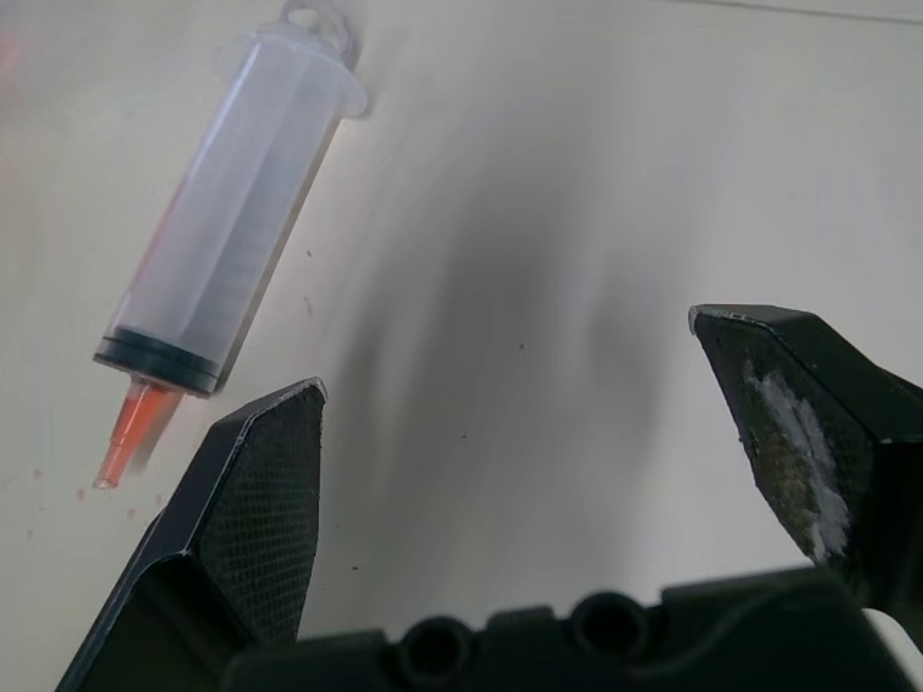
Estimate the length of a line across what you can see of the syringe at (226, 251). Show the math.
Actual span ≈ 3.6 cm
Edge pixels: (161, 220), (264, 270)
Span in the image = √((264 - 161)² + (270 - 220)²) = 114 px
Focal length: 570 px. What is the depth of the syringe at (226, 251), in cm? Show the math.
Distance = focal length × actual span / span in the image = 570 × 3.6 / 114 = 18.0 cm
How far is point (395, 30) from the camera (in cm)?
23.3
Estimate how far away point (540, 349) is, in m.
0.185
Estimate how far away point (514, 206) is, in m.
0.203
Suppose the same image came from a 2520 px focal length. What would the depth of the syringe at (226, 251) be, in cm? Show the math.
Distance = focal length × actual span / span in the image = 2520 × 3.6 / 114 = 79.6 cm
